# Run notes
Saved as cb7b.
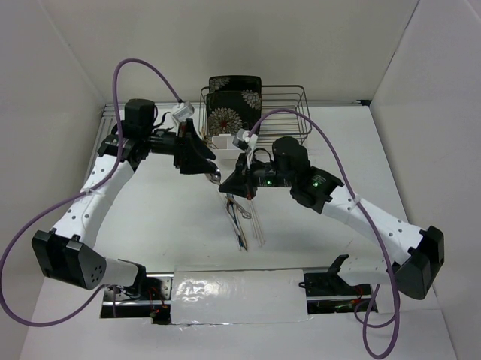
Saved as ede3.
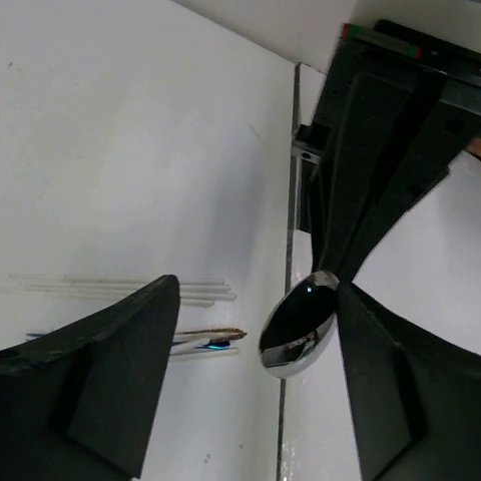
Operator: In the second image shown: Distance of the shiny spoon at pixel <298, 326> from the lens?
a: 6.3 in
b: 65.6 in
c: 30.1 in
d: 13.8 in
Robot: a
